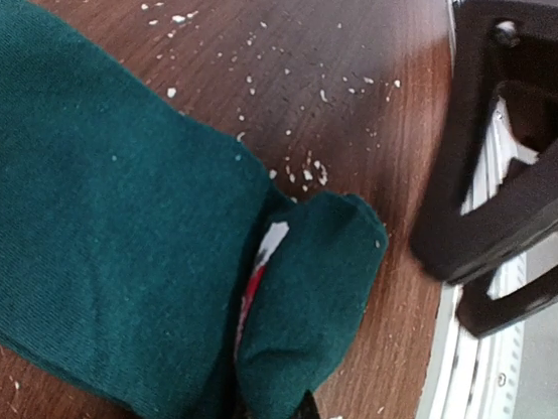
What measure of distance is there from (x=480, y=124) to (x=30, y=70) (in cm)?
12.9

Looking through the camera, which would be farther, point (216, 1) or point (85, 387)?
point (216, 1)

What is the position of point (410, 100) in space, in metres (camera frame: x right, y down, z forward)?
(0.087, -0.074, 0.207)

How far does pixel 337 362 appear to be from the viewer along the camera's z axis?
95 millimetres

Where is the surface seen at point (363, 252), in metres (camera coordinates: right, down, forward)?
(0.025, 0.013, 0.100)

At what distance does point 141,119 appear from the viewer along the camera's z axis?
9.9cm

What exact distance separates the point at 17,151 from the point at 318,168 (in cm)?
11.1

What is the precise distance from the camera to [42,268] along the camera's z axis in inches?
2.82

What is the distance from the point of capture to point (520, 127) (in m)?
0.108

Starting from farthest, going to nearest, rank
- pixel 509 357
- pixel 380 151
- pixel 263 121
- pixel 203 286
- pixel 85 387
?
1. pixel 509 357
2. pixel 380 151
3. pixel 263 121
4. pixel 203 286
5. pixel 85 387

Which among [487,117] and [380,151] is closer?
[487,117]

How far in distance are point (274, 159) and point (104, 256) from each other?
2.85 inches

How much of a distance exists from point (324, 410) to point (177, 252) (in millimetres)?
79

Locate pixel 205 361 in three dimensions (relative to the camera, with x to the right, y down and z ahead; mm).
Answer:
(-21, 44, 89)

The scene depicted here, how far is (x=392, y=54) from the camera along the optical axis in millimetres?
214

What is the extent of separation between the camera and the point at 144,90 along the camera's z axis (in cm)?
10.2

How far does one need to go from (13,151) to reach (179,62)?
70 millimetres

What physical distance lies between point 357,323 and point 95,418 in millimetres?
83

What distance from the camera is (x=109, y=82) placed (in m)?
0.095

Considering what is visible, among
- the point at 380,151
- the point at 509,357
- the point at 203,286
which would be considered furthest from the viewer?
the point at 509,357

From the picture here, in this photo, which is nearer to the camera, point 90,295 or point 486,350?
point 90,295

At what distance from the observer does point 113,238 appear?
3.36 inches

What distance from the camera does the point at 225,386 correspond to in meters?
0.090
